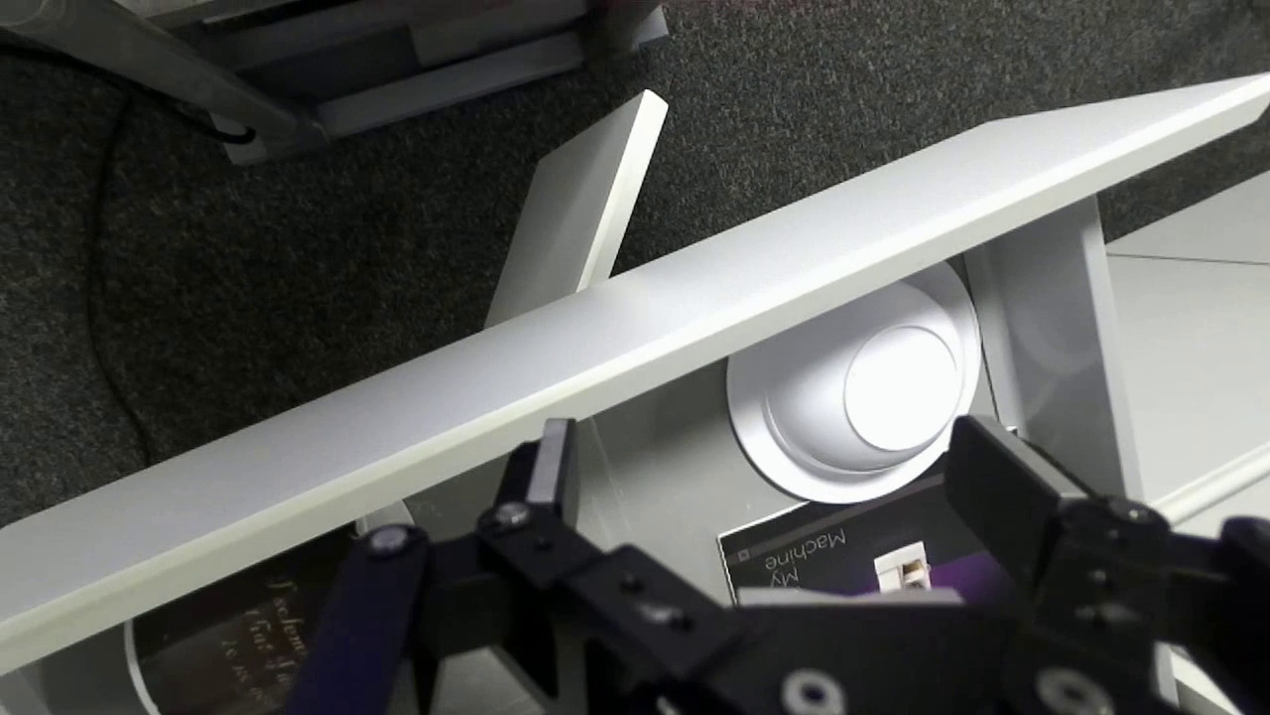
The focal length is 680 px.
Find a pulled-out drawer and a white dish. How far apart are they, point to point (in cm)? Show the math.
Pulled-out drawer: at (635, 327), depth ≈ 26.2 cm
White dish: at (899, 392), depth ≈ 36.3 cm
Offset across the image ≈ 14.6 cm
Depth offset = 36.3 - 26.2 = 10.1 cm
Straight-line distance = √(offset across the image² + depth offset²) = √(14.6² + 10.1²) = 17.8 cm
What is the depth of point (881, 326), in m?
0.355
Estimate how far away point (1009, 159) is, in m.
0.302
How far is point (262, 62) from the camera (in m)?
0.834
